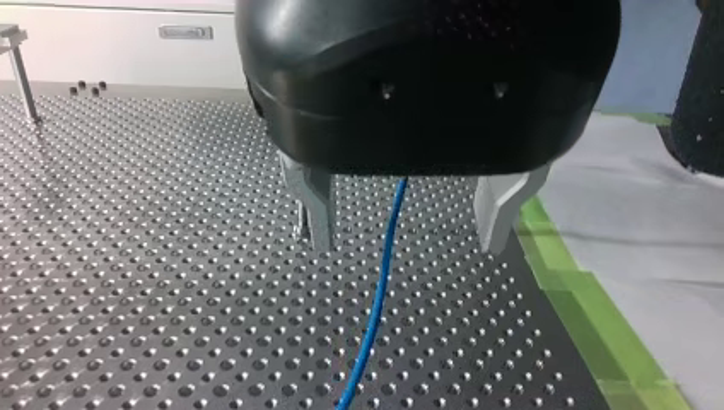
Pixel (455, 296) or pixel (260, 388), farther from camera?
Pixel (455, 296) is further.
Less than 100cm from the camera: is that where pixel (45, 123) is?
Yes
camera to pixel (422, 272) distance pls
Looks like 42.8cm.
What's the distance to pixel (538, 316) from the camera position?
That's 38.5cm.
